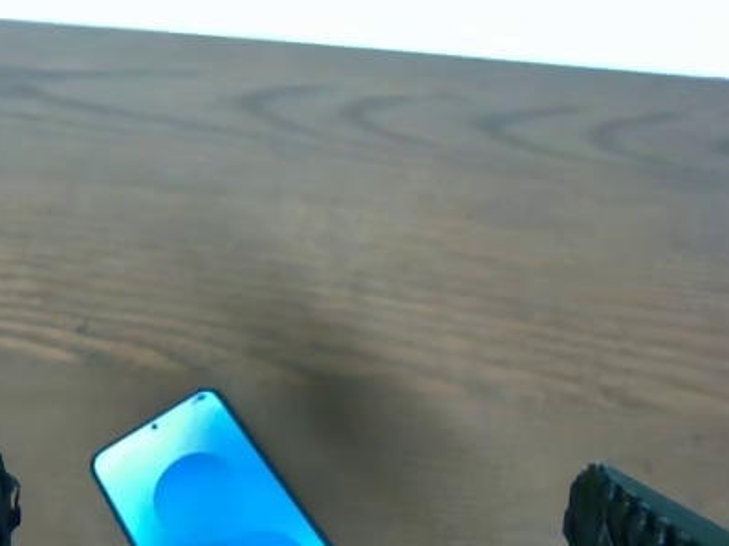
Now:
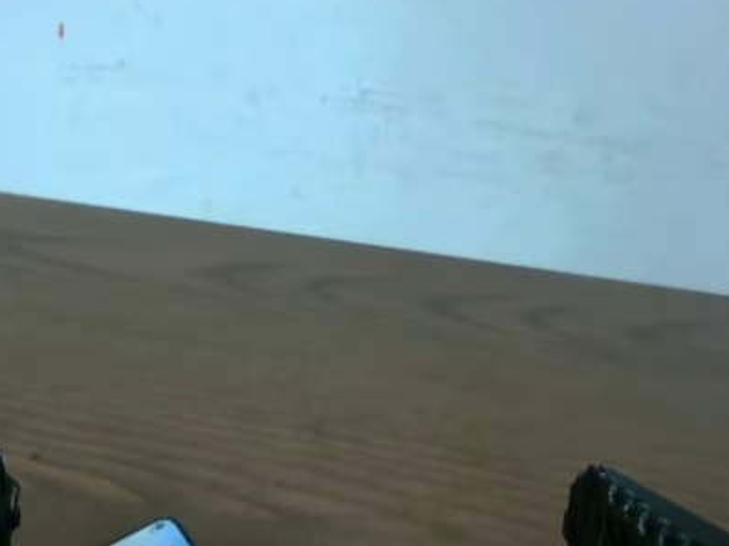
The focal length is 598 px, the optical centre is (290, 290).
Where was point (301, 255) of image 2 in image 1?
[338, 74]
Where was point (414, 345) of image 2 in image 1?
[461, 181]
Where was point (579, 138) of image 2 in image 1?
out of view
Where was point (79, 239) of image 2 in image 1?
[96, 73]
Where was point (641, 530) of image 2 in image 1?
on the gripper
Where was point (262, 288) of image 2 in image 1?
[296, 120]
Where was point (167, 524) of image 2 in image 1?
[208, 396]
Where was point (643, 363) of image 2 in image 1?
[718, 188]
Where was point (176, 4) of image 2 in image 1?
out of view
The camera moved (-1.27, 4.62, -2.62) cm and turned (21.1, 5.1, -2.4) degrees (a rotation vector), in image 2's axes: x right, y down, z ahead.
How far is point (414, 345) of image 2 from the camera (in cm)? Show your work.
Same point in image 1: (461, 181)
Lens distortion: small
Corrected for the turn = (461, 181) rotated by (-21.1, -5.1, 2.4) degrees = (404, 410)
Shift in y = 410 − 345 = 65 px
Pixels from centre = 410 − 290 = 120 px
Depth = (focal length × move down − pixels from centre × move ahead) / shift = (598 × 4.62 − 120 × (-2.62)) / 65 = (2762.76 − (-314.4)) / 65 = 3077.16 / 65 = 47.3 cm
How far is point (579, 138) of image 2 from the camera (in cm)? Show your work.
Same point in image 1: out of view, so can't triangulate
Estimated depth ≈ 56.5 cm
